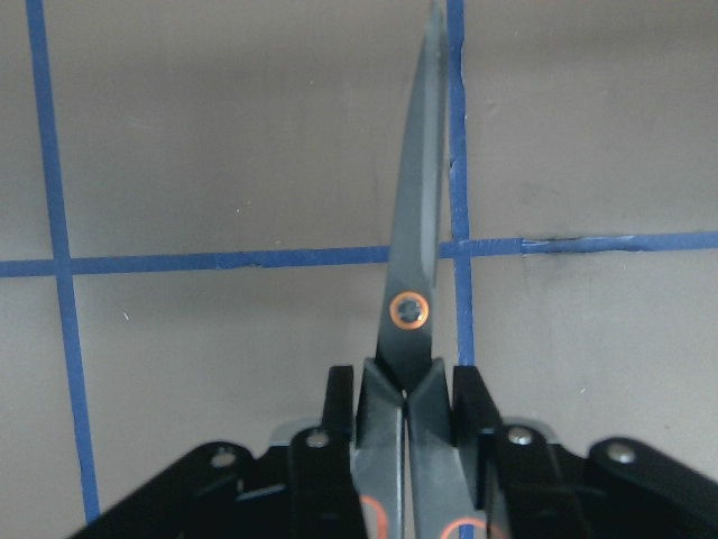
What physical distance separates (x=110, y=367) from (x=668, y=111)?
14.76 inches

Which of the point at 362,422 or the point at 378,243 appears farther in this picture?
the point at 378,243

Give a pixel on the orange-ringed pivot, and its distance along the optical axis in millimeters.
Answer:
(408, 311), 141 millimeters

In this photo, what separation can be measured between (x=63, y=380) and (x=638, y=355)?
359 millimetres

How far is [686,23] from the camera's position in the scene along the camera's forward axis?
30.6cm

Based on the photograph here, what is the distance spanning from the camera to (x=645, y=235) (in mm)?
316

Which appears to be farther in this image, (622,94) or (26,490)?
(26,490)

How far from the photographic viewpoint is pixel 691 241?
31.6 centimetres

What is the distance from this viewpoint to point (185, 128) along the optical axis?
31.2 centimetres

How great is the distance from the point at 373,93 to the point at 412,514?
0.24m

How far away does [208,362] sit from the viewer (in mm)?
323

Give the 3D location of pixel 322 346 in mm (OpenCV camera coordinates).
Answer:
(-26, 48, 321)

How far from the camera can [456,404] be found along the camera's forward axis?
0.438 ft

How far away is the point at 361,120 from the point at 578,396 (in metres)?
0.22

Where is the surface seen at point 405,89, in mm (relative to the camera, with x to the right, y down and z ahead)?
(25, -107, 309)

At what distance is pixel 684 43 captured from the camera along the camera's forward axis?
1.007ft

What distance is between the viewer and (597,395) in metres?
0.32
